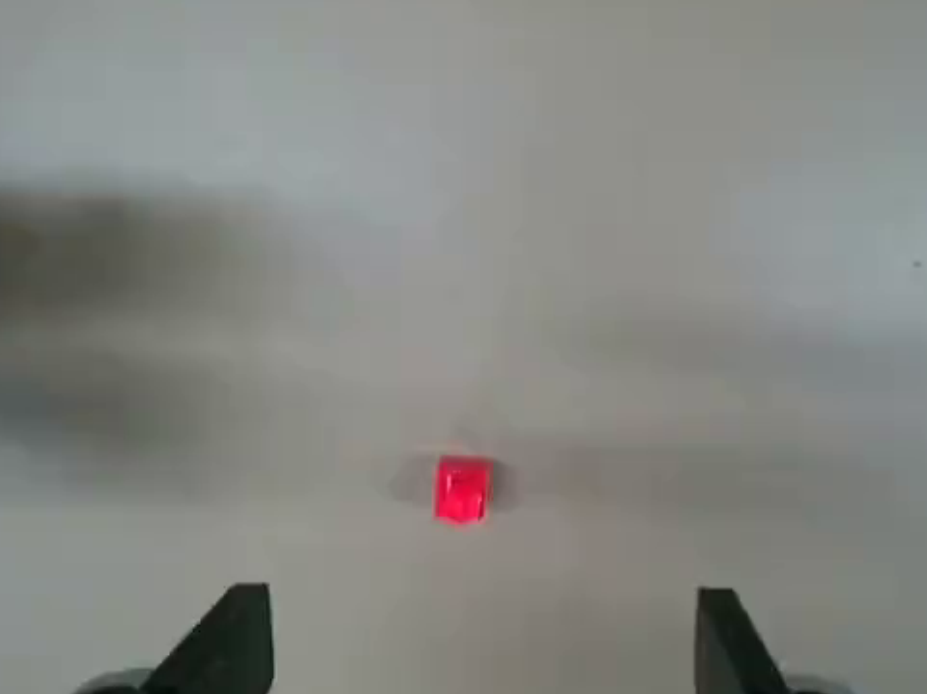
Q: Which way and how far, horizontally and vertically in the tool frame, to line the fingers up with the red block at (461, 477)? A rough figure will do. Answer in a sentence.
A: To line the gripper up with the red block at (461, 477) in its own frame, it should move 4 cm to the left and 6 cm down.
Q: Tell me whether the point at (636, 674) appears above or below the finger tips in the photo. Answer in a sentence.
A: The point at (636, 674) appears below the finger tips in the photo.
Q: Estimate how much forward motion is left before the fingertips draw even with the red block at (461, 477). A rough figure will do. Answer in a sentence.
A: The along-axis distance from the fingertips to the red block at (461, 477) works out to 31 cm.
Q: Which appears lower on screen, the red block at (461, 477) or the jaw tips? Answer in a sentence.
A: The jaw tips are lower in the photo.
